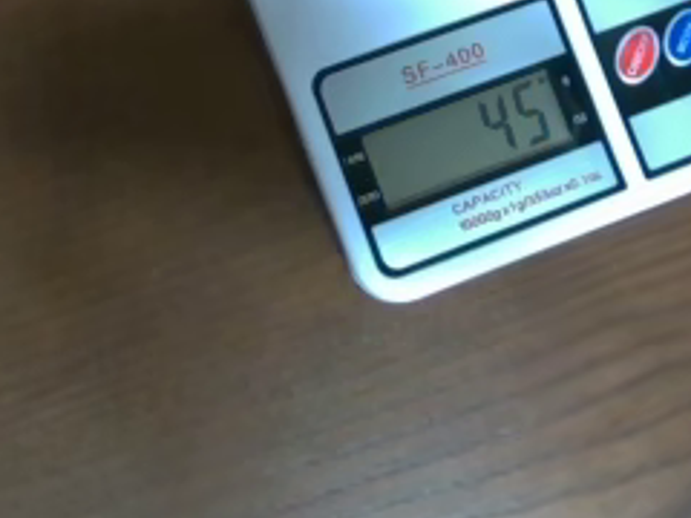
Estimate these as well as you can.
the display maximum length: 2.0 inches
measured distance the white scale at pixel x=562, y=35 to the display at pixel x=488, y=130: 1.3 inches
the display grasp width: 0.8 inches
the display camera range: 9.4 inches
